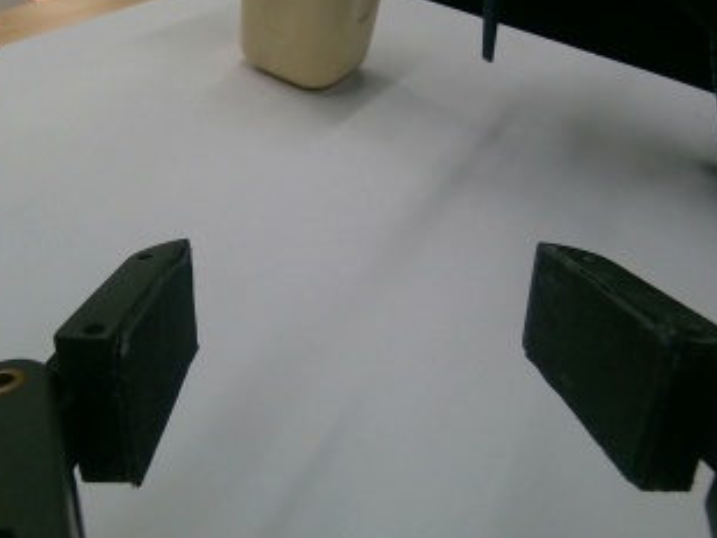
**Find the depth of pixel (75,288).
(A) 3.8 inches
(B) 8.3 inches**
(B)

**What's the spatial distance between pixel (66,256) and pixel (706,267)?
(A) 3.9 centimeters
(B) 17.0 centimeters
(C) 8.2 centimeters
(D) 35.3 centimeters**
(D)

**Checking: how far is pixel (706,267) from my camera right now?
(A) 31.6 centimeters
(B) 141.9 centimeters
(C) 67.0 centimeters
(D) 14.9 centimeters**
(A)

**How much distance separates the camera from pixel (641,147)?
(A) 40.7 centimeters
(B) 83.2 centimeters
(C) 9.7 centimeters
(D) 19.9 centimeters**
(A)

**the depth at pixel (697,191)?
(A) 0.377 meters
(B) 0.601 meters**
(A)

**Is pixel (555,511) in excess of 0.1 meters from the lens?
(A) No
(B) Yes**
(B)

